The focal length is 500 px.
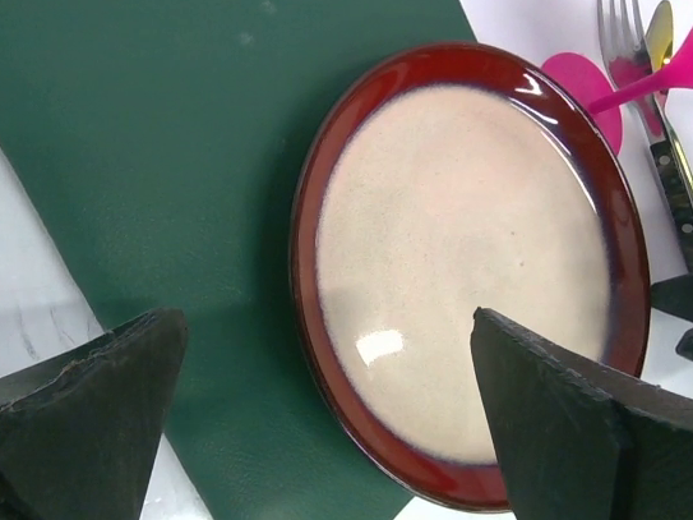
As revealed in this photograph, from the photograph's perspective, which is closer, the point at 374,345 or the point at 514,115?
the point at 374,345

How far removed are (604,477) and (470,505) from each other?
13.3 centimetres

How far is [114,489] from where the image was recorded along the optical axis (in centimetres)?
10.2

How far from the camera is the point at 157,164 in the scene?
17.5cm

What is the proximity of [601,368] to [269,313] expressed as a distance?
11.9cm

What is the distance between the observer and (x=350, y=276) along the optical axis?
7.78 inches

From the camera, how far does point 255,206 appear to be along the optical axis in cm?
19.1

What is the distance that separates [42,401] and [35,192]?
106 mm

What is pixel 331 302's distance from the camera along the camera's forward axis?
19.2 cm

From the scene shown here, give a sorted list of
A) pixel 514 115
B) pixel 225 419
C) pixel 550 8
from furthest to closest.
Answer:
1. pixel 550 8
2. pixel 514 115
3. pixel 225 419

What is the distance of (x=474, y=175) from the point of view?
23.5cm

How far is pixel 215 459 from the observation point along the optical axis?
0.172m

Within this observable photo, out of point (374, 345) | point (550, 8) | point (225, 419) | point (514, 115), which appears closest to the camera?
point (225, 419)

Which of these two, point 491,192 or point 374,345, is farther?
point 491,192

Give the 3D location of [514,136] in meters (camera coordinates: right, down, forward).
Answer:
(0.083, -0.061, 0.250)

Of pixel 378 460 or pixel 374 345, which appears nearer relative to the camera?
pixel 378 460

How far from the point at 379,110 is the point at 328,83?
0.025 m

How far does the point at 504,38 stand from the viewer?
10.87 inches

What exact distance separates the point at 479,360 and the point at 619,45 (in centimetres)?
26.8

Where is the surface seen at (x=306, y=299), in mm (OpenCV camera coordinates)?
(-14, 14, 177)

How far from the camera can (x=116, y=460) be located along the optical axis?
0.103 meters

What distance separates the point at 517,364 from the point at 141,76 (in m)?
0.157

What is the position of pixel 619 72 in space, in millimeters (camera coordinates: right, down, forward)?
(170, -117, 317)
